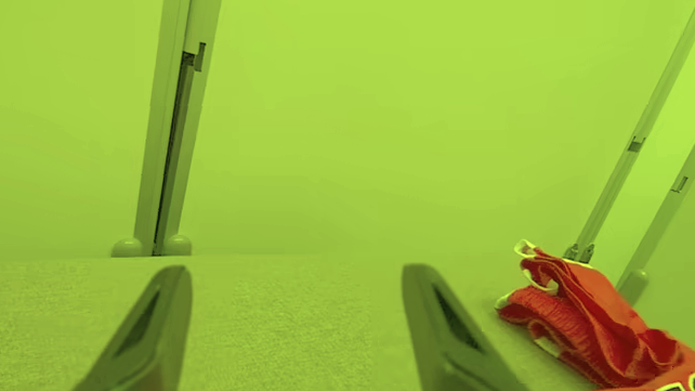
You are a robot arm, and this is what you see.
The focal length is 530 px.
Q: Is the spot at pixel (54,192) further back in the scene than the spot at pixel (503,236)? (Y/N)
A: N.
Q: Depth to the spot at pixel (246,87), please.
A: The distance from the camera to the spot at pixel (246,87) is 697 mm.
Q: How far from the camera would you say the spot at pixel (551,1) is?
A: The estimated depth of the spot at pixel (551,1) from the camera is 933 mm.
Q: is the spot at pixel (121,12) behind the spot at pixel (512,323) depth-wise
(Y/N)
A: Y.
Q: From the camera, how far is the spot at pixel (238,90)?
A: The spot at pixel (238,90) lies at roughly 693 mm from the camera.
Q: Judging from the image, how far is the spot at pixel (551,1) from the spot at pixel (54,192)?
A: The estimated distance from the spot at pixel (54,192) to the spot at pixel (551,1) is 824 mm.
